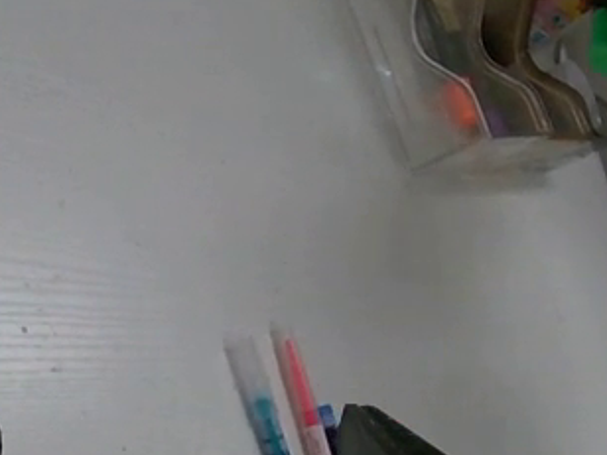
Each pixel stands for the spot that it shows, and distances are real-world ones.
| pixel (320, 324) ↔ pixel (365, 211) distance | 97 mm |
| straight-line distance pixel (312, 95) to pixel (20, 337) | 265 mm |
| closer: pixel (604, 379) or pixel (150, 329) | pixel (150, 329) |
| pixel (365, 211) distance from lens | 482 mm |
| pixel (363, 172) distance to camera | 497 mm |
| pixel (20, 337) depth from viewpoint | 281 mm |
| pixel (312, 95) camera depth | 489 mm |
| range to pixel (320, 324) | 411 mm |
